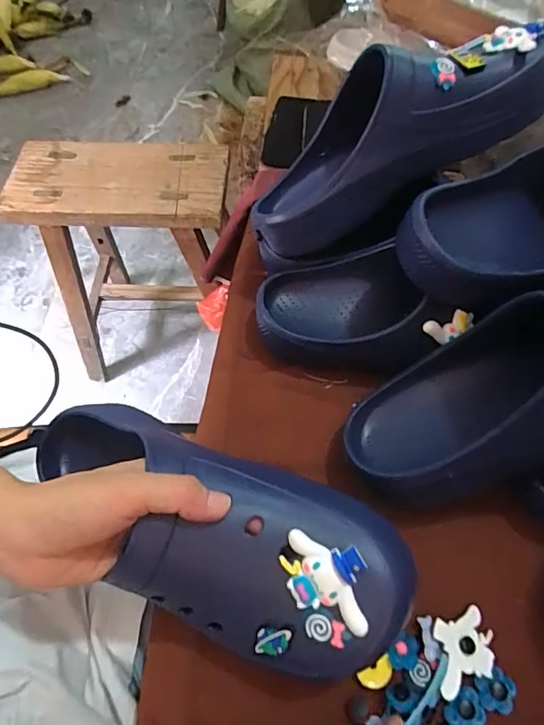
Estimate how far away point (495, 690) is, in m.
0.294
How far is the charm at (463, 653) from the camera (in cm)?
30.4
